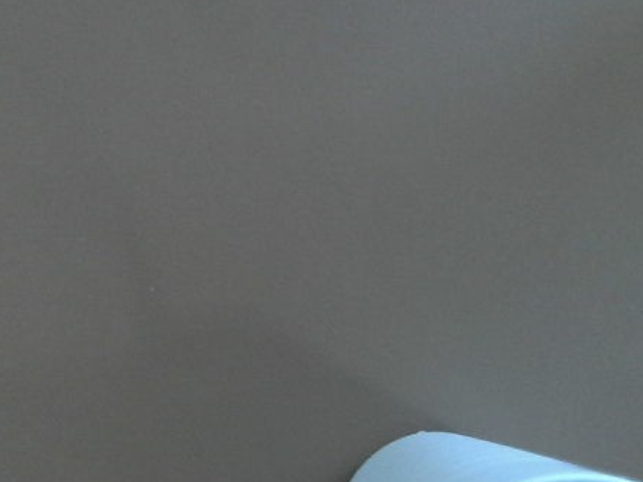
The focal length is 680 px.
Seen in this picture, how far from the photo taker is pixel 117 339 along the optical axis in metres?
0.191

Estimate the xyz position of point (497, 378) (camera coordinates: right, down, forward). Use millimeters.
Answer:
(53, 41, 207)

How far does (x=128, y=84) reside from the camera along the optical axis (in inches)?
7.71

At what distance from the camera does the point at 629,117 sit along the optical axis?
0.219 m

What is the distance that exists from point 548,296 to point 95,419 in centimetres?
13.8

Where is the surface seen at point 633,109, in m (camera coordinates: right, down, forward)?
(0.099, -0.042, 0.219)

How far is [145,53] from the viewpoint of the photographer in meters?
0.197

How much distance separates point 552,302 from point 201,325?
0.107m

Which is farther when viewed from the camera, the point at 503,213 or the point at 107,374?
the point at 503,213

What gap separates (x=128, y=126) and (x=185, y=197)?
2.6 centimetres

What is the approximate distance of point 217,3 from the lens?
0.662ft

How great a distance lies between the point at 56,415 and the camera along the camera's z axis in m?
0.187

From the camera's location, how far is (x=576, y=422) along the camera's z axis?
0.688 ft

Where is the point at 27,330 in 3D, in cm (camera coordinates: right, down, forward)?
(-8.2, 2.5, 18.7)

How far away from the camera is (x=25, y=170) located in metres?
0.190

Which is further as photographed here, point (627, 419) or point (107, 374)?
point (627, 419)

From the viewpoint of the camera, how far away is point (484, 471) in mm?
165

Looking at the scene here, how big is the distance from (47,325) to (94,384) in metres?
0.021

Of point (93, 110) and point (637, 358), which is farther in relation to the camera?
point (637, 358)

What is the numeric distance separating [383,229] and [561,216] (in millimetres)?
57

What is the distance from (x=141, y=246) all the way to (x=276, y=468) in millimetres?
74
